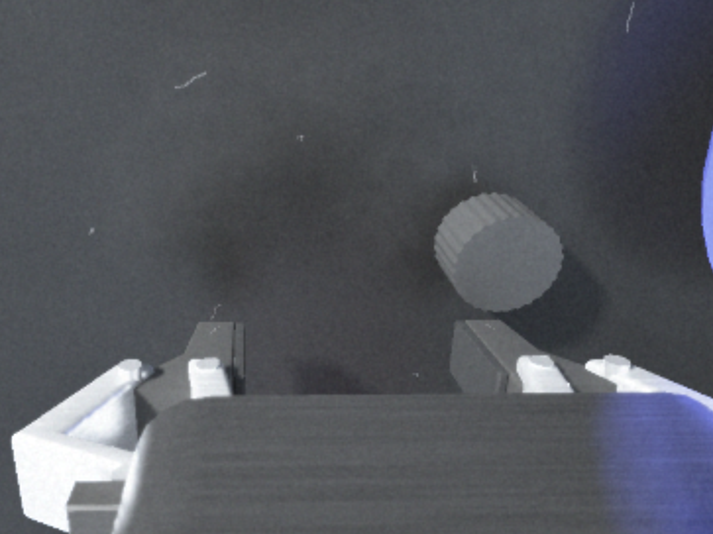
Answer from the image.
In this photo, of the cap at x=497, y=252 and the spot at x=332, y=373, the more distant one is the spot at x=332, y=373.
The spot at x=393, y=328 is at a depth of 0.162 metres.
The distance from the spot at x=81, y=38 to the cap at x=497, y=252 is 0.104 metres.
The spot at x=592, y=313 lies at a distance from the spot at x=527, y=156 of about 0.053 metres.
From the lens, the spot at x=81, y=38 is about 0.111 metres away.
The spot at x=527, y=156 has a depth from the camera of 0.144 metres.
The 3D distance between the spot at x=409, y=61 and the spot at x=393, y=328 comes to 0.071 metres.
